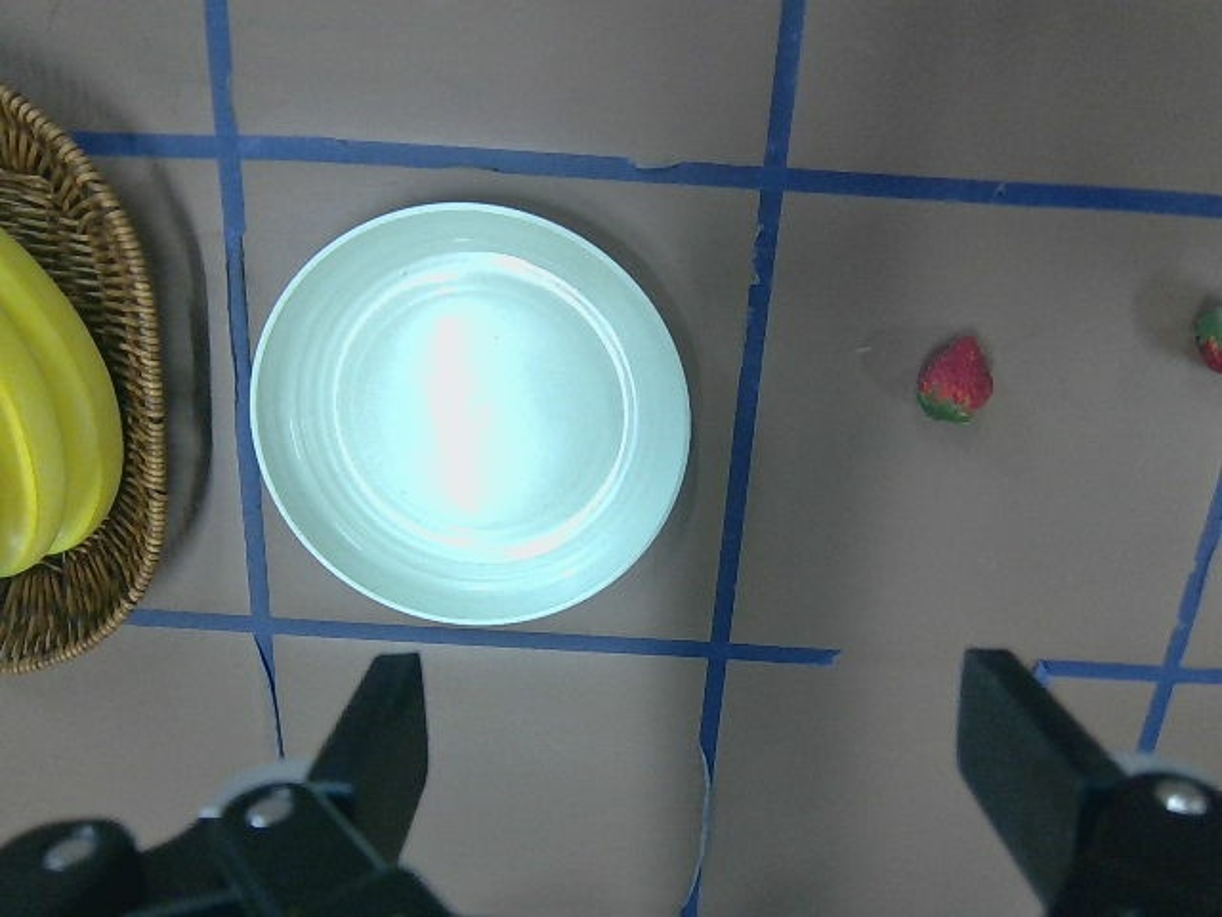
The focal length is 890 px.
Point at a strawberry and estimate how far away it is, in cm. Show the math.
Position in the image: (957, 383)
Edge pixels: (926, 413), (983, 356)
Size in the image = √((983 − 926)² + (413 − 356)²) = 81 px
Actual size ≈ 3.5 cm
Distance = focal length × actual size ÷ size in the image = 890 × 3.5 ÷ 81 = 38.5 cm
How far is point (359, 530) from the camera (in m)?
0.429
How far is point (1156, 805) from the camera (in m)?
0.098
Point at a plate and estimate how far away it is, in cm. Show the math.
Position in the image: (472, 415)
Edge pixels: (252, 413), (688, 413)
Size in the image = 688 − 252 = 436 px
Actual size ≈ 19.6 cm
Distance = focal length × actual size ÷ size in the image = 890 × 19.6 ÷ 436 = 40.0 cm
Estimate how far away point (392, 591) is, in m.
0.431
